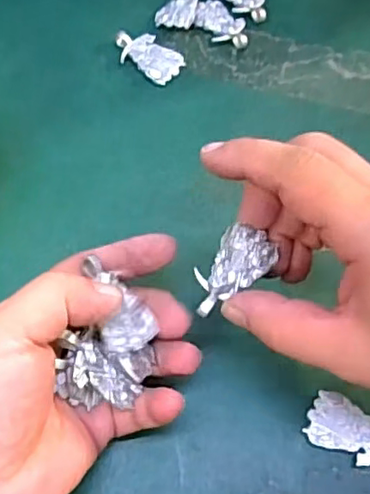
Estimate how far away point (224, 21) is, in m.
0.38
